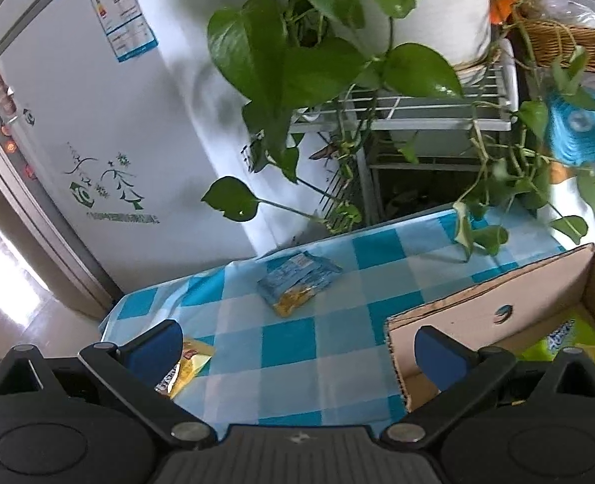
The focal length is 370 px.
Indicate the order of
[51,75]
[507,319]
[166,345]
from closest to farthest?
[166,345], [507,319], [51,75]

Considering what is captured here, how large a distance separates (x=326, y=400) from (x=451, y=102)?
0.954 feet

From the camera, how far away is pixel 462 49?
29.3cm

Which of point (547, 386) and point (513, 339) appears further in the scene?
point (513, 339)

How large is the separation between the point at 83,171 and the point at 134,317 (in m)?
0.251

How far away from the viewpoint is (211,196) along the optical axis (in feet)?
1.182

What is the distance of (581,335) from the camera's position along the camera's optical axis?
0.231 metres

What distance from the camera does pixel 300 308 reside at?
0.398m

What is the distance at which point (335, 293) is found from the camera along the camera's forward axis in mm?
400

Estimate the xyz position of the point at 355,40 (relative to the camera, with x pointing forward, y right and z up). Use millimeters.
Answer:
(261, 46, 158)

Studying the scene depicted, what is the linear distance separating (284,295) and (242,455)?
0.351 meters

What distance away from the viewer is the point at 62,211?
27.24 inches

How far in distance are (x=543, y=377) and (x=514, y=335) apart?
25.0 cm

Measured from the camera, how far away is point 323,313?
0.382 m

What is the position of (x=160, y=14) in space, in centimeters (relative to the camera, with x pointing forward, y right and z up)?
(28.9, -13.1, 21.4)

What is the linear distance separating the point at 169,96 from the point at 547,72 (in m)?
0.399

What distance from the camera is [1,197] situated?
2.066ft

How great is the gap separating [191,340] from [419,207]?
0.604 metres

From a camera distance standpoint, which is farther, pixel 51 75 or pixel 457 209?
pixel 51 75

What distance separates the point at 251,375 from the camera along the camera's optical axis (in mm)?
344

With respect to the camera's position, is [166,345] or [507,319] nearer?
[166,345]

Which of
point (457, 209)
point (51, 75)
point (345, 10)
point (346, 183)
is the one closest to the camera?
point (345, 10)

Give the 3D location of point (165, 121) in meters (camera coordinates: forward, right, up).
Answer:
(0.368, -0.142, 0.128)
